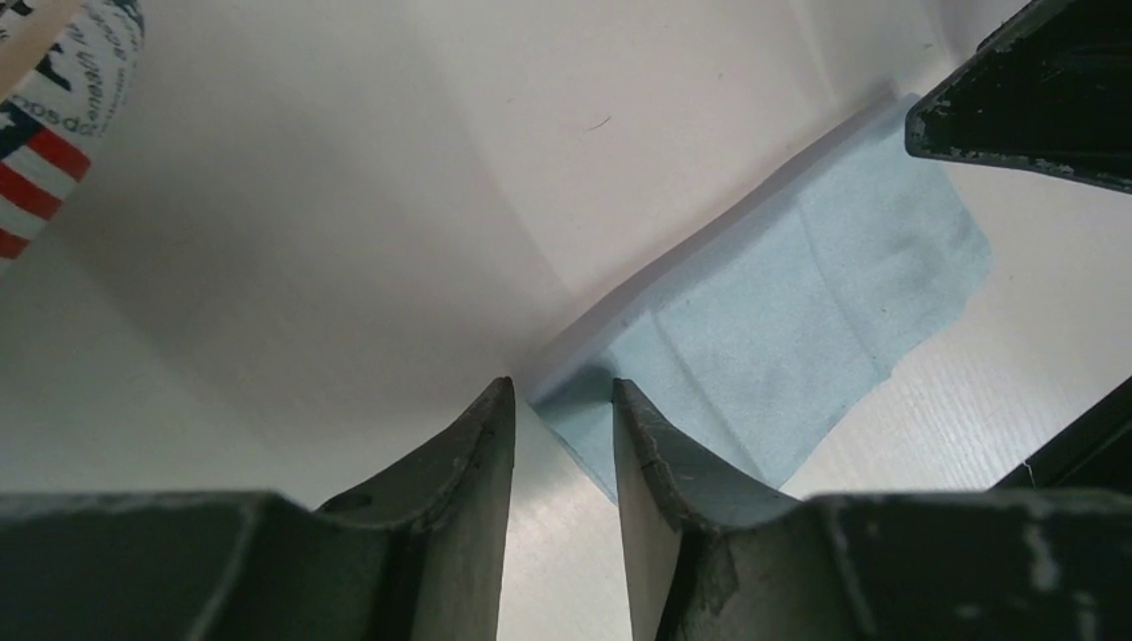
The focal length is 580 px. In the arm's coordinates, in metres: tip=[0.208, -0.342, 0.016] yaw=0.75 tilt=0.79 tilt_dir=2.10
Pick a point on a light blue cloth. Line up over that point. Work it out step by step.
Light blue cloth: at (764, 334)
Where the gripper would land: (560, 389)
Error right in the image ≈ 0.058 m
Error up in the image ≈ 0.013 m
Image right, in the arm's axes = (cos(yaw), sin(yaw)) = (cos(0.75), sin(0.75)) = (0.732, 0.682)
Image up, in the arm's axes = (-sin(yaw), cos(yaw)) = (-0.682, 0.732)
Move = error right × image right + error up × image up = 0.058 × (0.732, 0.682) + 0.013 × (-0.682, 0.732) = (0.034, 0.049) m
Target = tip + move = (0.208, -0.342) + (0.034, 0.049) = (0.242, -0.293) m
Length of the move = √(0.034² + 0.049²) = 0.060 m
Lined up to begin with (within 0.02 m)? 0.060 ≥ 0.02, so no
